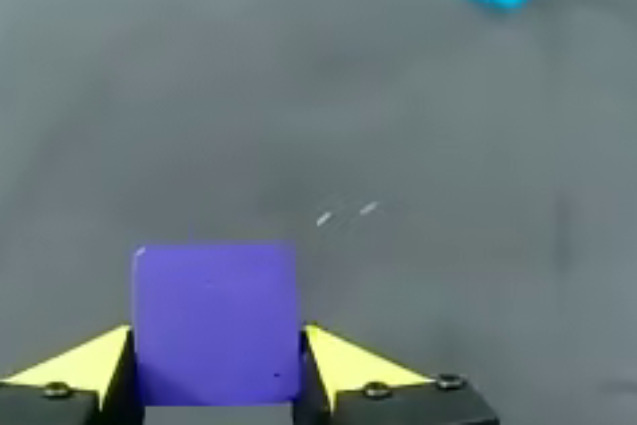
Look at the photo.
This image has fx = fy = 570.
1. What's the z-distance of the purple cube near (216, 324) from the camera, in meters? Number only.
0.093
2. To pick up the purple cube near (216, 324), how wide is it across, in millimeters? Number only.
29
